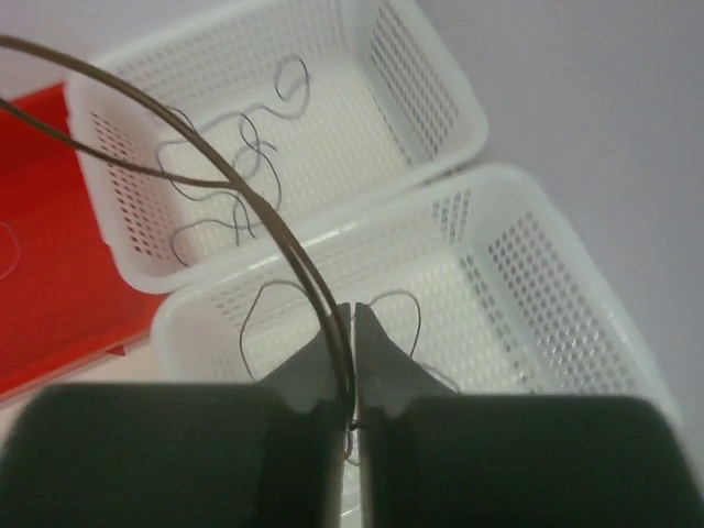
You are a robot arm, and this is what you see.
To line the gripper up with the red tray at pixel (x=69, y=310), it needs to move 0.297 m to the left.
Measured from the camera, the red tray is 0.448 m away.
